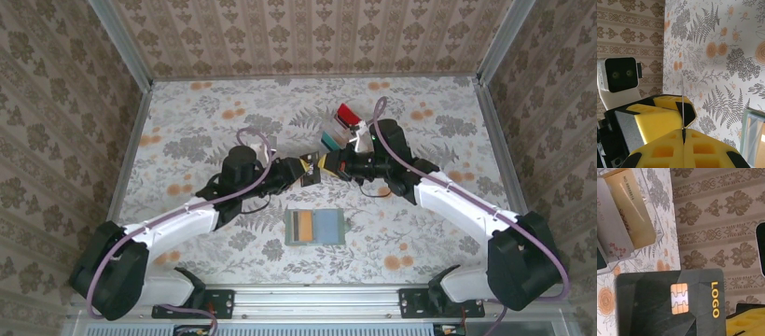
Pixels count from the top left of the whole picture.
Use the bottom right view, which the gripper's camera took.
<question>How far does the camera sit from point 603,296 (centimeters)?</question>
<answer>~34.3 cm</answer>
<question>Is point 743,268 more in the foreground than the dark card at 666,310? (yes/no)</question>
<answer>No</answer>
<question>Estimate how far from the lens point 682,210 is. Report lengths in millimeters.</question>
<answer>~769 mm</answer>
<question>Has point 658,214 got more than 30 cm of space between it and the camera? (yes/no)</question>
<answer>Yes</answer>
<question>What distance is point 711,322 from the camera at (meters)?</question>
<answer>~0.105 m</answer>
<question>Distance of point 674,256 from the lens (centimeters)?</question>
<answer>~64.5 cm</answer>
